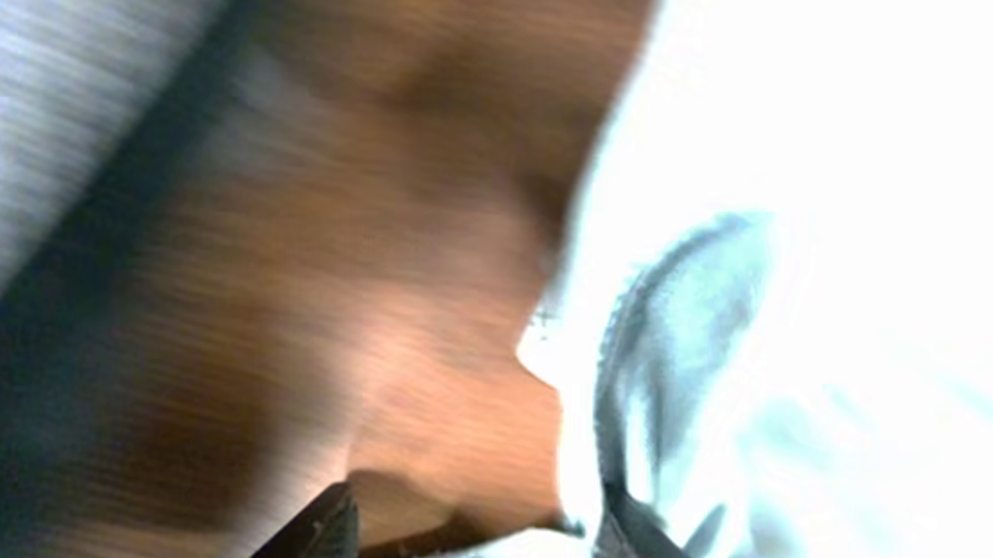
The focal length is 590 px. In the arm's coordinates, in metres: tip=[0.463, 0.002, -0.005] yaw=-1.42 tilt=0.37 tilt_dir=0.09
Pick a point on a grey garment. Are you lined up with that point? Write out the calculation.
Grey garment: pixel (40, 61)
Spot straight below the gripper: (472, 503)
Gap right in the image: about -0.064 m
Gap up in the image: about 0.070 m
Image right, in the arm's axes = (cos(yaw), sin(yaw)) = (cos(-1.42), sin(-1.42)) = (0.150, -0.989)
Image up, in the arm's axes = (-sin(yaw), cos(yaw)) = (0.989, 0.150)
Move = gap right * image right + gap up * image up = -0.064 * (0.150, -0.989) + 0.070 * (0.989, 0.150) = (0.060, 0.074) m
Target = tip + move = (0.463, 0.002) + (0.060, 0.074) = (0.523, 0.076) m
Length of the move = sqrt(0.060^2 + 0.074^2) = 0.095 m
Lined up (within 0.02 m)? 0.095 >= 0.02, so no
